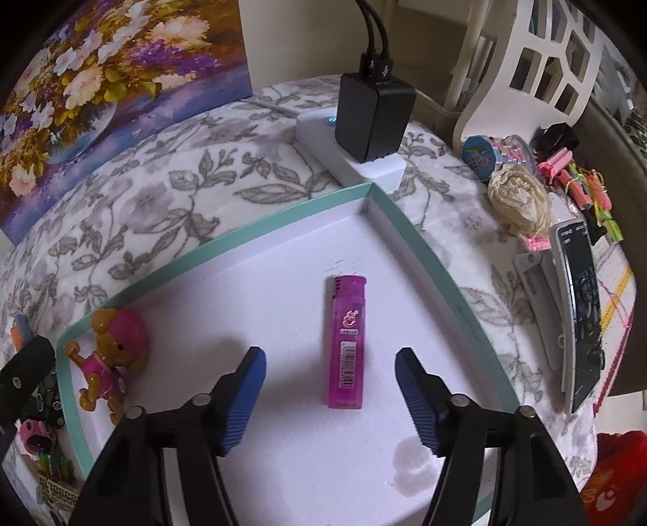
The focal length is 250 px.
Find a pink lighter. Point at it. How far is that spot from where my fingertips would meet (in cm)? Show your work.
Where the fingertips would meet: at (330, 353), depth ≈ 12.9 cm
Pink lighter: at (345, 341), depth ≈ 13.8 cm
Ahead = object depth - fingertip depth = 13.8 - 12.9 = 0.9 cm
Right of the fingertips ≈ 0.9 cm
Down from the fingertips ≈ -0.5 cm
Total distance = √(ahead² + right² + down²) = √(0.9² + 0.9² + (-0.5)²) = 1.4 cm
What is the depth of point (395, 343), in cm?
14.9
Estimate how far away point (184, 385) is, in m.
0.132
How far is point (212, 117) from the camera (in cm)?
25.7
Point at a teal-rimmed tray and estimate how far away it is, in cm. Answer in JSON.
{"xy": [283, 213], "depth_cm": 15.2}
